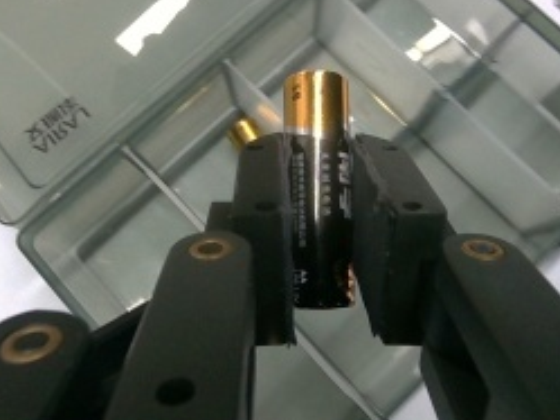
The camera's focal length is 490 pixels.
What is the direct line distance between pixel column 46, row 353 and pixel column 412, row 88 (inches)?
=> 6 inches
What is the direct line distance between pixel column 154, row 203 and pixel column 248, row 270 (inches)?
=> 6 inches
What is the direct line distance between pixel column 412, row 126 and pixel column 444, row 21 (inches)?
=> 2 inches
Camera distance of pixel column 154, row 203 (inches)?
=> 8 inches
